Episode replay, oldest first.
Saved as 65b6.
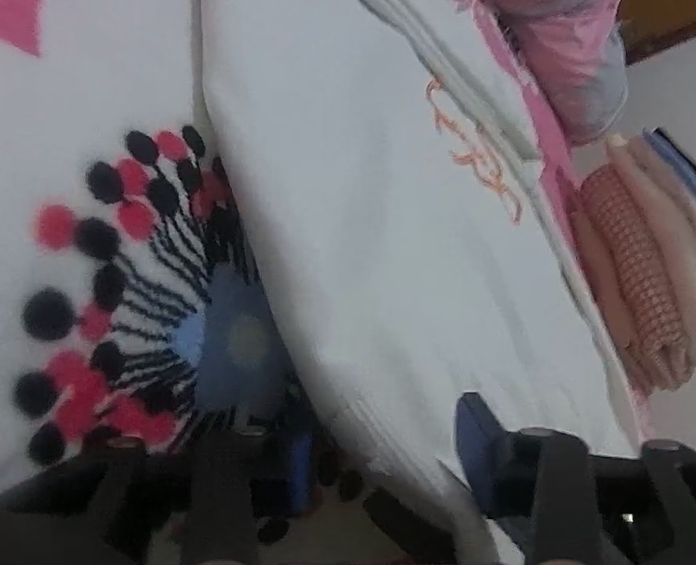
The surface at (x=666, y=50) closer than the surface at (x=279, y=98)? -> No
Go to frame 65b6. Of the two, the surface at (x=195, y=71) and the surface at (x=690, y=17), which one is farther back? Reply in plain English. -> Of the surface at (x=195, y=71) and the surface at (x=690, y=17), the one farther from the camera is the surface at (x=690, y=17).
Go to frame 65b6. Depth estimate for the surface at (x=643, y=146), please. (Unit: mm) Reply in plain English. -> Measured from the camera, the surface at (x=643, y=146) is 727 mm away.
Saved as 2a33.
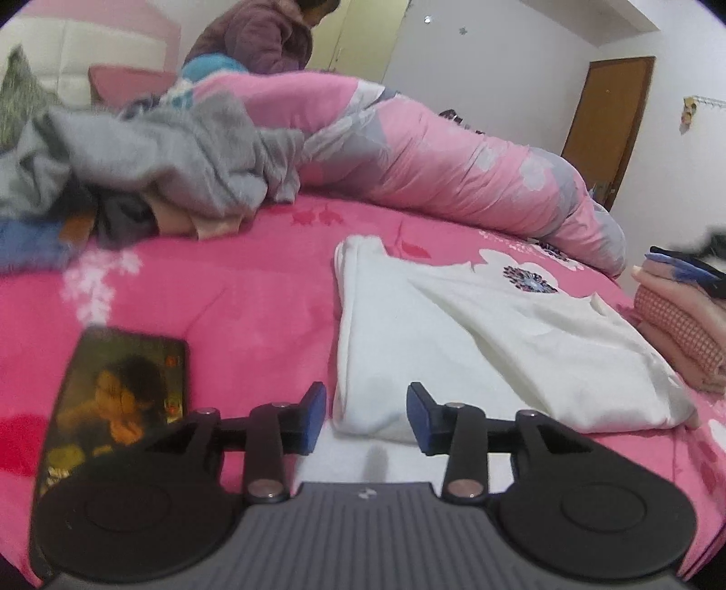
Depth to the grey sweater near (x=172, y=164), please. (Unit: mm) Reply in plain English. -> Seen from the camera, the grey sweater near (x=172, y=164) lies at a depth of 279 mm.
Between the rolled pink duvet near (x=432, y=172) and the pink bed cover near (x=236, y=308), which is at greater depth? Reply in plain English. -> Comparing how far the rolled pink duvet near (x=432, y=172) and the pink bed cover near (x=236, y=308) are from the camera, the farther is the rolled pink duvet.
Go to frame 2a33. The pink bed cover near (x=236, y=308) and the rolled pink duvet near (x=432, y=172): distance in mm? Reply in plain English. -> The real-world distance between the pink bed cover near (x=236, y=308) and the rolled pink duvet near (x=432, y=172) is approximately 531 mm.
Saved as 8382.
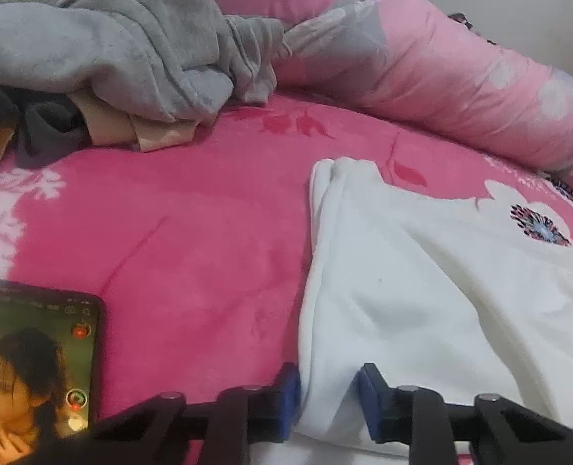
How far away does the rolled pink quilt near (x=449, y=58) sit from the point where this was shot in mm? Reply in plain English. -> The scene depth at the rolled pink quilt near (x=449, y=58) is 541 mm.
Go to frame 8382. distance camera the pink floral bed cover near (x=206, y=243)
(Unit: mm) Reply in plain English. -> In camera coordinates, the pink floral bed cover near (x=206, y=243) has a depth of 230 mm.
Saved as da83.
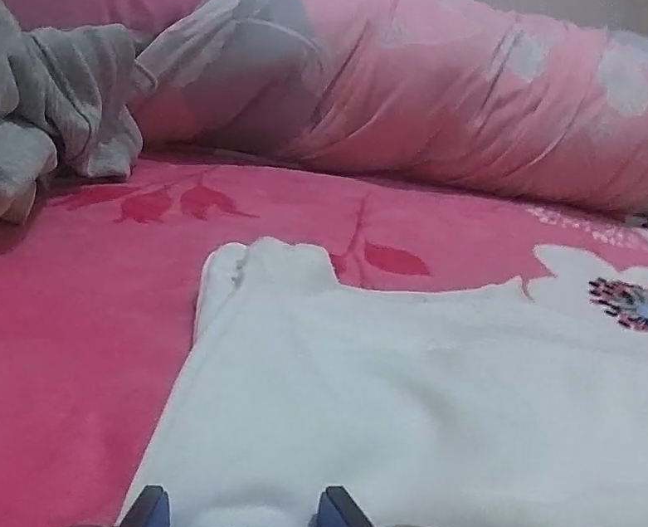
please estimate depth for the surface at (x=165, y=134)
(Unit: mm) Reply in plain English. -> The z-distance from the camera to the surface at (x=165, y=134) is 552 mm.
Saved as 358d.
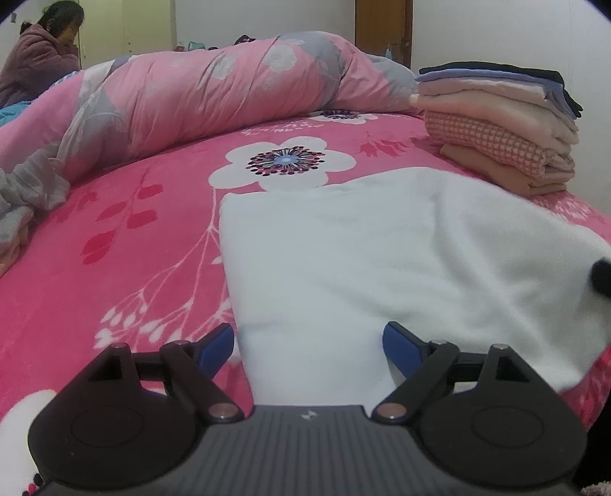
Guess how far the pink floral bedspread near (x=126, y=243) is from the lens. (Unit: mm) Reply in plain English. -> In this image, the depth of the pink floral bedspread near (x=126, y=243) is roughly 285 mm.
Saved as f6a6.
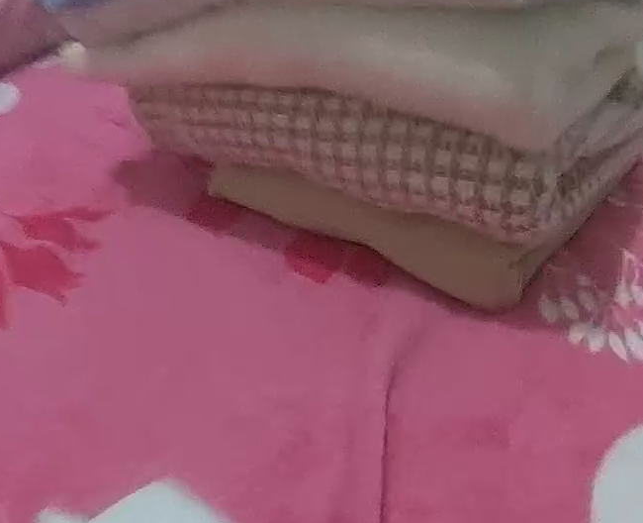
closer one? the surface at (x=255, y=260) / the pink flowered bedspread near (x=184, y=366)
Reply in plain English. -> In the comparison between the surface at (x=255, y=260) and the pink flowered bedspread near (x=184, y=366), the closer to the camera is the pink flowered bedspread near (x=184, y=366).
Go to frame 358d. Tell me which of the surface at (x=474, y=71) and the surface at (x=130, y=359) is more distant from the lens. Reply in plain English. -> As for the surface at (x=474, y=71) and the surface at (x=130, y=359), the farther away is the surface at (x=474, y=71).
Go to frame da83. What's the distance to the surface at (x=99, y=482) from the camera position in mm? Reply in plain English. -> The range from the camera to the surface at (x=99, y=482) is 162 mm.
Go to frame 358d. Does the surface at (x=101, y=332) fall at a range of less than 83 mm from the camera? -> No
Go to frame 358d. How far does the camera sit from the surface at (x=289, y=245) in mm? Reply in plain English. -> Seen from the camera, the surface at (x=289, y=245) lies at a depth of 214 mm.
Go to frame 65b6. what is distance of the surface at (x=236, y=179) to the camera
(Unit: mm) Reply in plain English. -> The image puts the surface at (x=236, y=179) at a depth of 160 mm.
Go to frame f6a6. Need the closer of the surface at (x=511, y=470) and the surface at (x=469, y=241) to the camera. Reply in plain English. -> The surface at (x=511, y=470) and the surface at (x=469, y=241) differ in depth, and the closer of them is the surface at (x=511, y=470).
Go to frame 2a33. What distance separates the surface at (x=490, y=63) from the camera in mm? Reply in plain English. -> The z-distance from the camera to the surface at (x=490, y=63) is 2033 mm.
